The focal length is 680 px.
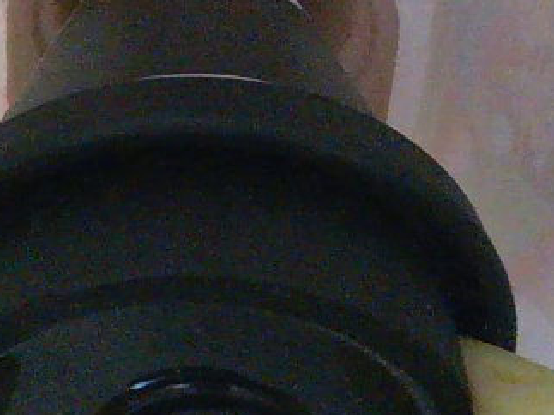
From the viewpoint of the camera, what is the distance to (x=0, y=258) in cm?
7.3

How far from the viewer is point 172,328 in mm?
71

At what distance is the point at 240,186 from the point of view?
0.076 m

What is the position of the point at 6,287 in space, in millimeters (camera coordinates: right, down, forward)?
(-29, 9, 69)

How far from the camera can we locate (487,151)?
0.808 ft

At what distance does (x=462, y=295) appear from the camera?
3.73 inches

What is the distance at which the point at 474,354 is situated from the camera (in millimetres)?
93

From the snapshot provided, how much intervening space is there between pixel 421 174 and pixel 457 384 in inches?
0.94

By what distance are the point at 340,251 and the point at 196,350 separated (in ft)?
0.062

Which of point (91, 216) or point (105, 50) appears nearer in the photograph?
point (91, 216)

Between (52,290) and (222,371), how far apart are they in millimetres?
21

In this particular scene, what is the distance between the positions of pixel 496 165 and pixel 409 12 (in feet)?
0.215

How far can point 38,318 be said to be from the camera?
67mm

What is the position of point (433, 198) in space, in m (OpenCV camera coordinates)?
(0.018, -0.001, 0.084)

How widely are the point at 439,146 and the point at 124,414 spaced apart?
19.0 cm

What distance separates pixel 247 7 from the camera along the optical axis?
12.1cm

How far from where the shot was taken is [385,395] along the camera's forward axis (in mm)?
79

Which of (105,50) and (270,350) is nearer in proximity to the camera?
(270,350)

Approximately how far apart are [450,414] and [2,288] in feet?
0.169

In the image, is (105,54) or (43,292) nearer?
(43,292)

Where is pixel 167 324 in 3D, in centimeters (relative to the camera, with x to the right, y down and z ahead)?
(-1.1, 1.2, 7.0)
